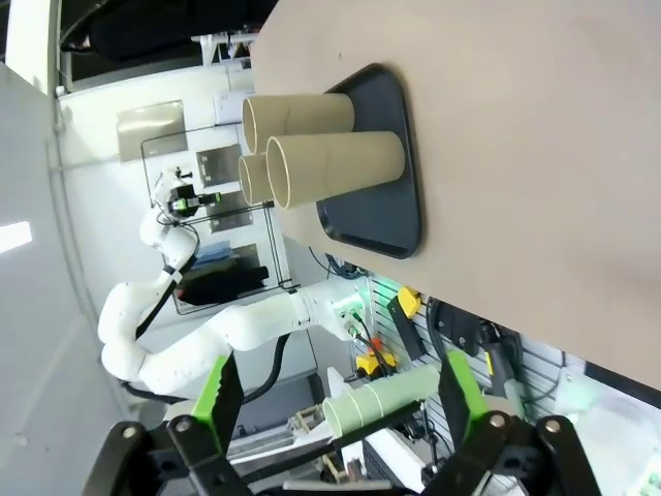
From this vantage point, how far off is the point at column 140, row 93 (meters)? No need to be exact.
3.49 meters

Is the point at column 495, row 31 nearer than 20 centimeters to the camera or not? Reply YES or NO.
NO

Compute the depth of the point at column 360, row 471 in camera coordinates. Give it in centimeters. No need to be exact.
120 centimeters

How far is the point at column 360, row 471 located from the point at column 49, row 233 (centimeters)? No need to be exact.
338 centimeters

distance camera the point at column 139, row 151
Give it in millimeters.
3586 millimeters

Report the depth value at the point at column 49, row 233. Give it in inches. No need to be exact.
111 inches

